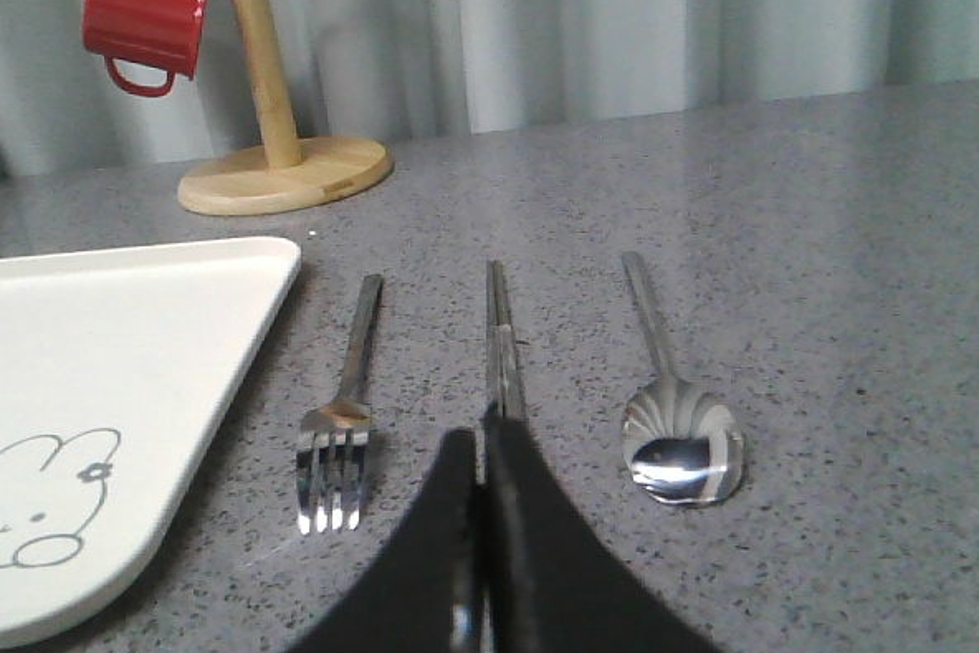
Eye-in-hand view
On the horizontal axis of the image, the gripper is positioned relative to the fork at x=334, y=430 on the right.
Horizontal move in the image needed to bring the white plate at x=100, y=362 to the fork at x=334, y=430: right.
